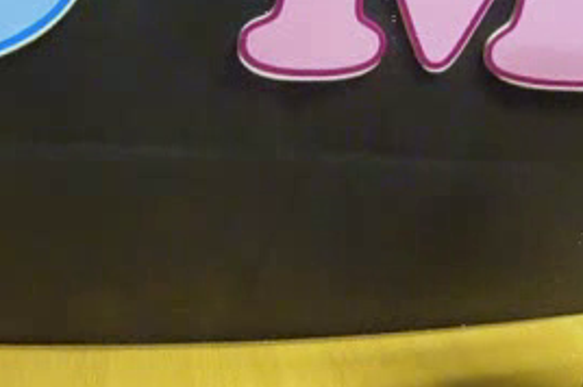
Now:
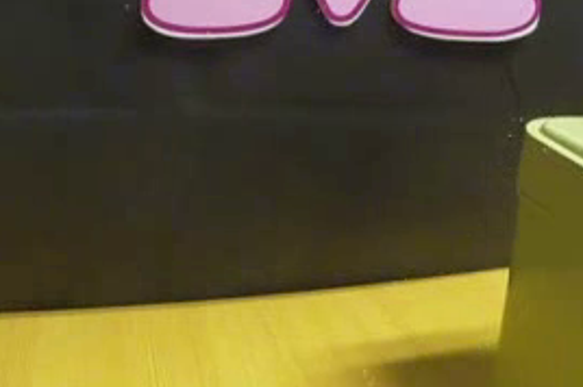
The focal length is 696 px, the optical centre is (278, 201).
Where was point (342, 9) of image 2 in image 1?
[437, 56]
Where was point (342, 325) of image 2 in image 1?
[417, 367]
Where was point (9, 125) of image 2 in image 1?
[97, 157]
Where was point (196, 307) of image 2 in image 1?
[271, 345]
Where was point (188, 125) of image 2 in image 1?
[277, 164]
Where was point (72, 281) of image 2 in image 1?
[148, 315]
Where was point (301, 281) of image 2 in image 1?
[377, 323]
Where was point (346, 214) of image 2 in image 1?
[427, 257]
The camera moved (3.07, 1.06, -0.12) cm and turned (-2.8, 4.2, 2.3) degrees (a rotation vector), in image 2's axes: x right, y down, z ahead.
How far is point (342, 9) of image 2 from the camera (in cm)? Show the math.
Match in image 1: (437, 56)
Lens distortion: too large to triangulate
Depth by eye ~ 54.3 cm
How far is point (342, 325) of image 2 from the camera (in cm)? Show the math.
Match in image 1: (417, 367)
Lens distortion: too large to triangulate
Depth by eye ~ 66.1 cm
